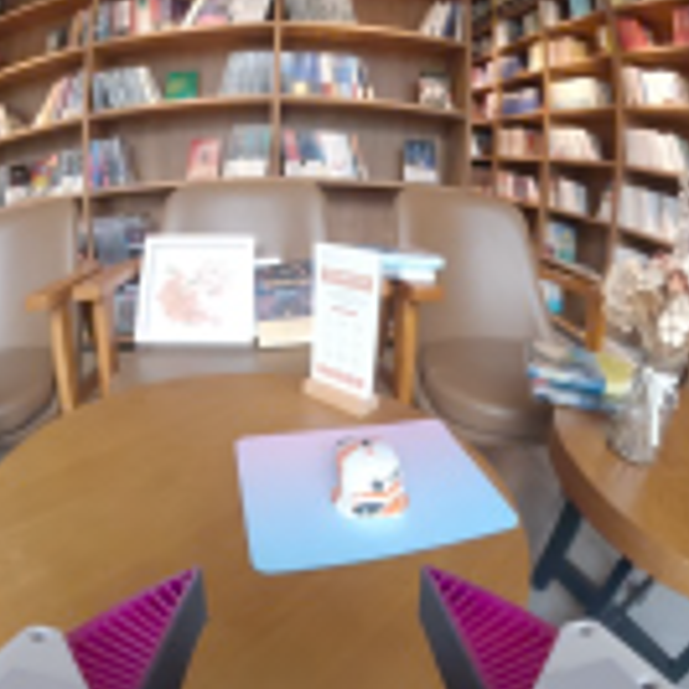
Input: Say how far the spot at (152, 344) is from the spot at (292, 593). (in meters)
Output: roughly 0.832 m
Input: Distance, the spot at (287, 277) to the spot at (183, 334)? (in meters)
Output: roughly 0.285 m
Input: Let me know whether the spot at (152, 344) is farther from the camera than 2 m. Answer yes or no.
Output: no
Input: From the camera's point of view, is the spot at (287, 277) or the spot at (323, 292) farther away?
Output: the spot at (287, 277)
